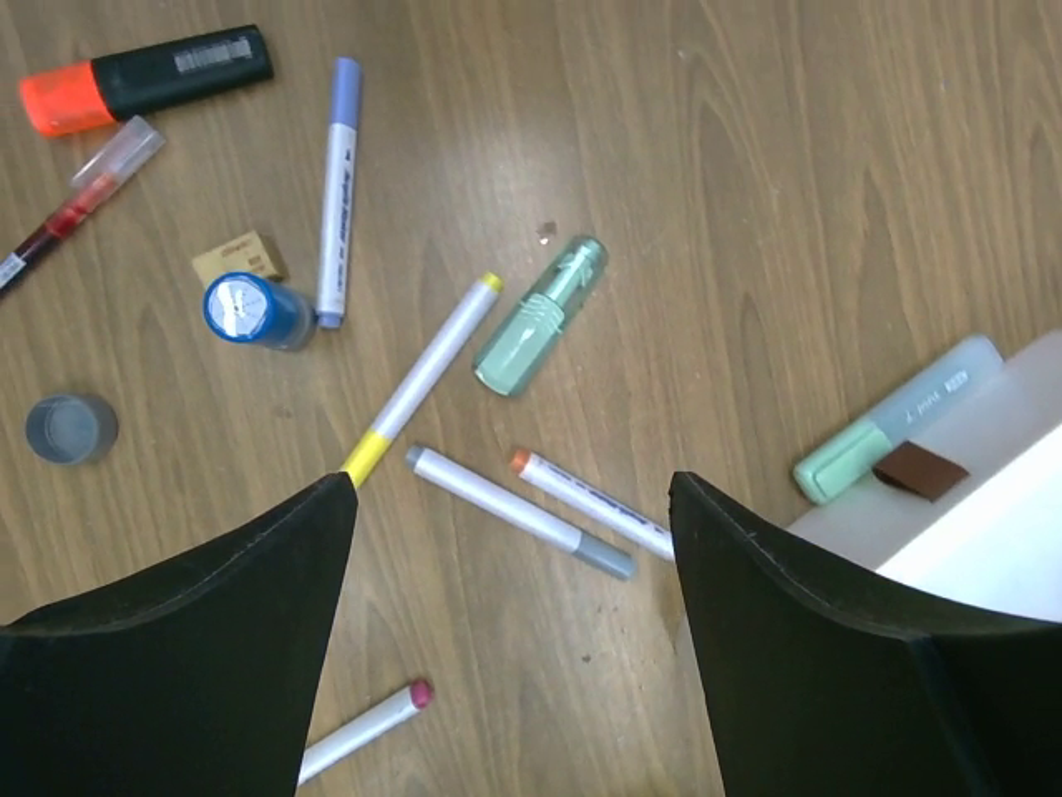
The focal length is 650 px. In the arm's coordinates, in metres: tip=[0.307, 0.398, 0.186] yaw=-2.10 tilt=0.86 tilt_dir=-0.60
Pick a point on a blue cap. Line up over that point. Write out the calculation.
Blue cap: pixel (349, 70)
Spot straight below the gripper: (495, 437)
Gap right in the picture ≈ -0.065 m
Gap up in the picture ≈ 0.171 m
Picture right, in the arm's axes = (cos(yaw), sin(yaw)) = (cos(-2.10), sin(-2.10)) = (-0.505, -0.863)
Picture up, in the arm's axes = (-sin(yaw), cos(yaw)) = (0.863, -0.505)
Move = gap right * picture right + gap up * picture up = -0.065 * (-0.505, -0.863) + 0.171 * (0.863, -0.505) = (0.180, -0.030) m
Target = tip + move = (0.307, 0.398) + (0.180, -0.030) = (0.487, 0.368) m
Distance to move = sqrt(0.180^2 + (-0.030)^2) = 0.182 m
Lined up before the move (within 0.02 m)? 0.182 >= 0.02, so no
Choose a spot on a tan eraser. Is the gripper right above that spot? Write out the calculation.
Tan eraser: pixel (244, 253)
Spot straight below the gripper: (495, 437)
Gap right in the picture ≈ -0.113 m
Gap up in the picture ≈ 0.086 m
Picture right, in the arm's axes = (cos(yaw), sin(yaw)) = (cos(-2.10), sin(-2.10)) = (-0.505, -0.863)
Picture up, in the arm's axes = (-sin(yaw), cos(yaw)) = (0.863, -0.505)
Move = gap right * picture right + gap up * picture up = -0.113 * (-0.505, -0.863) + 0.086 * (0.863, -0.505) = (0.131, 0.054) m
Target = tip + move = (0.307, 0.398) + (0.131, 0.054) = (0.438, 0.452) m
Distance to move = sqrt(0.131^2 + 0.054^2) = 0.142 m
Lined up (within 0.02 m)? 0.142 >= 0.02, so no
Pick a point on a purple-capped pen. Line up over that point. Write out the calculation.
Purple-capped pen: pixel (337, 215)
Spot straight below the gripper: (495, 437)
Gap right in the picture ≈ -0.071 m
Gap up in the picture ≈ 0.104 m
Picture right, in the arm's axes = (cos(yaw), sin(yaw)) = (cos(-2.10), sin(-2.10)) = (-0.505, -0.863)
Picture up, in the arm's axes = (-sin(yaw), cos(yaw)) = (0.863, -0.505)
Move = gap right * picture right + gap up * picture up = -0.071 * (-0.505, -0.863) + 0.104 * (0.863, -0.505) = (0.126, 0.009) m
Target = tip + move = (0.307, 0.398) + (0.126, 0.009) = (0.433, 0.407) m
Distance to move = sqrt(0.126^2 + 0.009^2) = 0.126 m
Lined up before the move (within 0.02 m)? 0.126 >= 0.02, so no
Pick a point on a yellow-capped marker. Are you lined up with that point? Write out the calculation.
Yellow-capped marker: pixel (482, 298)
Spot straight below the gripper: (495, 437)
Gap right in the picture ≈ -0.005 m
Gap up in the picture ≈ 0.066 m
Picture right, in the arm's axes = (cos(yaw), sin(yaw)) = (cos(-2.10), sin(-2.10)) = (-0.505, -0.863)
Picture up, in the arm's axes = (-sin(yaw), cos(yaw)) = (0.863, -0.505)
Move = gap right * picture right + gap up * picture up = -0.005 * (-0.505, -0.863) + 0.066 * (0.863, -0.505) = (0.059, -0.029) m
Target = tip + move = (0.307, 0.398) + (0.059, -0.029) = (0.366, 0.369) m
Distance to move = sqrt(0.059^2 + (-0.029)^2) = 0.066 m
Lined up (within 0.02 m)? 0.066 >= 0.02, so no
